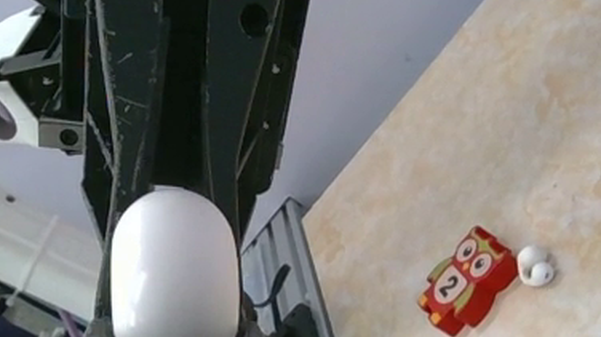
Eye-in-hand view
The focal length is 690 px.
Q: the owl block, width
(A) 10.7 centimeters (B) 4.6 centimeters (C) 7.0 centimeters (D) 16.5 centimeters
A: (B)
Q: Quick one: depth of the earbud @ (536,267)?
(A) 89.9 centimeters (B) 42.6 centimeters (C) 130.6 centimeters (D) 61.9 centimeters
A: (B)
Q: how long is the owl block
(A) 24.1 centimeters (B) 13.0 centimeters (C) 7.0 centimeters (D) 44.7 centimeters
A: (C)
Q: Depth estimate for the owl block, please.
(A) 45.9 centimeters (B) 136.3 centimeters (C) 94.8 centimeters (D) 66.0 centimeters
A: (A)
